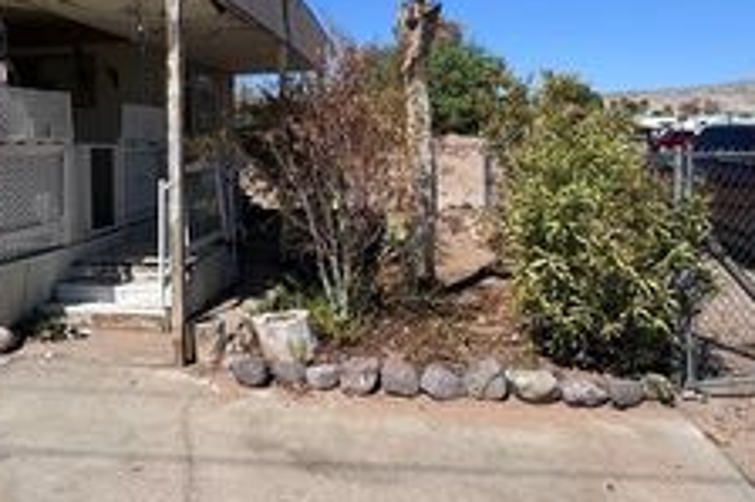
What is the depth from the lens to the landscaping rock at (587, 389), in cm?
552.5
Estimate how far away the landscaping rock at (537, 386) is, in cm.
559.8
